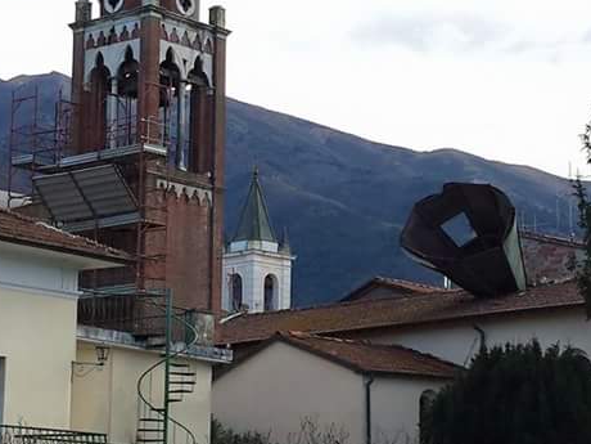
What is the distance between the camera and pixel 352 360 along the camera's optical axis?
37.9 m

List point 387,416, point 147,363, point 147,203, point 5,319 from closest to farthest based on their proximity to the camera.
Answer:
point 5,319
point 147,363
point 387,416
point 147,203

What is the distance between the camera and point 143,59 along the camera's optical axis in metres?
51.0

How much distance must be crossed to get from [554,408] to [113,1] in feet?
90.5

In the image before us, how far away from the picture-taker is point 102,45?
52662mm

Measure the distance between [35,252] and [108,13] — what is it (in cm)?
2708

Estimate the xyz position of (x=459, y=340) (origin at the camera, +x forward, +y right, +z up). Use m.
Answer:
(41.67, 4.27, -3.08)

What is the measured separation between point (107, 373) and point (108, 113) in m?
22.7

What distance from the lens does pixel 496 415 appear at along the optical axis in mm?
30866

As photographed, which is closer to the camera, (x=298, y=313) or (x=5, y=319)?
(x=5, y=319)

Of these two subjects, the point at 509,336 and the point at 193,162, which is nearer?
the point at 509,336

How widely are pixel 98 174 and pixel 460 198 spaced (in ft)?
32.0

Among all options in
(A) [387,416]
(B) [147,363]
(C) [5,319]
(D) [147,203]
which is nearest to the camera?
(C) [5,319]

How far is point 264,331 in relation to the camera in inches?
1849

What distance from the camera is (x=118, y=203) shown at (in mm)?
43765

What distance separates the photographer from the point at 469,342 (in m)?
41.5

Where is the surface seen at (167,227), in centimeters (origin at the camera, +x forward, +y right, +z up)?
(5021, -402, -16)

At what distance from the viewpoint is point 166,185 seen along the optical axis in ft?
166

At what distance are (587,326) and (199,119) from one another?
1867 cm

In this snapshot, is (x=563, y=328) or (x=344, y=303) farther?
(x=344, y=303)

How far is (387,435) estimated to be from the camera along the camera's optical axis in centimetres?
3742

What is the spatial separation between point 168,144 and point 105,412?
21146mm

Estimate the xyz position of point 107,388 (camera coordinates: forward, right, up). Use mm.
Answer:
(31022, -3658, -3221)
